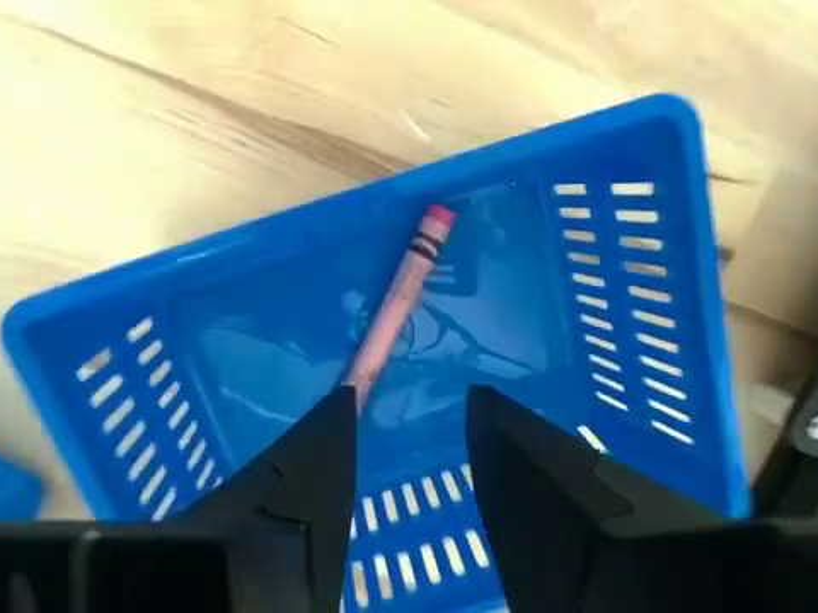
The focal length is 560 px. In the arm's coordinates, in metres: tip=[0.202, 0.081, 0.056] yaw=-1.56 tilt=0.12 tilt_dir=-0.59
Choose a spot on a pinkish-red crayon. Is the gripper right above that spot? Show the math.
Pinkish-red crayon: at (394, 310)
Going straight down, the gripper lands at: (390, 319)
Error right in the picture ≈ 0.001 m
Error up in the picture ≈ 0.003 m
Picture right, in the arm's axes = (cos(yaw), sin(yaw)) = (cos(-1.56), sin(-1.56)) = (0.011, -1.000)
Picture up, in the arm's axes = (-sin(yaw), cos(yaw)) = (1.000, 0.011)
Move = error right × picture right + error up × picture up = 0.001 × (0.011, -1.000) + 0.003 × (1.000, 0.011) = (0.003, -0.001) m
Goal = tip + move = (0.202, 0.081) + (0.003, -0.001) = (0.205, 0.080) m
Length of the move = √(0.003² + (-0.001)²) = 0.003 m
Lined up (within 0.02 m)? 0.003 < 0.02, so yes
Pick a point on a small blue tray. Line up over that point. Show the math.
Small blue tray: at (641, 324)
Going straight down, the gripper lands at: (390, 319)
Error right in the picture ≈ 0.063 m
Error up in the picture ≈ 0.005 m
Picture right, in the arm's axes = (cos(yaw), sin(yaw)) = (cos(-1.56), sin(-1.56)) = (0.011, -1.000)
Picture up, in the arm's axes = (-sin(yaw), cos(yaw)) = (1.000, 0.011)
Move = error right × picture right + error up × picture up = 0.063 × (0.011, -1.000) + 0.005 × (1.000, 0.011) = (0.006, -0.063) m
Goal = tip + move = (0.202, 0.081) + (0.006, -0.063) = (0.208, 0.018) m
Length of the move = √(0.006² + (-0.063)²) = 0.063 m
Lined up before the move (within 0.02 m)? 0.063 ≥ 0.02, so no
